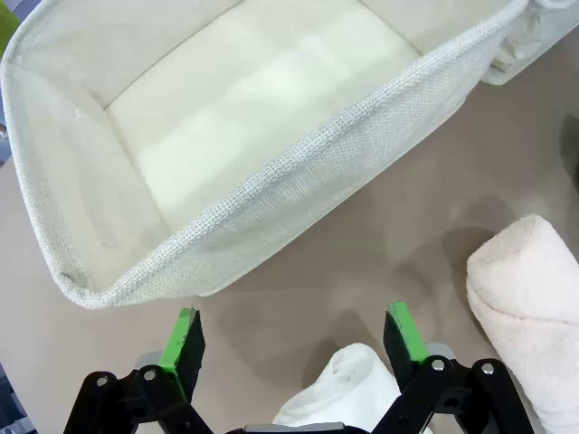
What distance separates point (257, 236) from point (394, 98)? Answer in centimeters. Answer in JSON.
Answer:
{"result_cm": 9.2}
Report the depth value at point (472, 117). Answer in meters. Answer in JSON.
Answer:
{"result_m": 0.231}
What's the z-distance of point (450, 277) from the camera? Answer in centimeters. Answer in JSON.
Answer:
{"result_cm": 22.1}
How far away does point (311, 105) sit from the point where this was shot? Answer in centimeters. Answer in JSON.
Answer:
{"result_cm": 24.7}
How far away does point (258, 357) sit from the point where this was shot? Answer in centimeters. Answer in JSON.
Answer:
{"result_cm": 23.2}
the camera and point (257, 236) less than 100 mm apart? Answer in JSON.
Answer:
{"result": false}
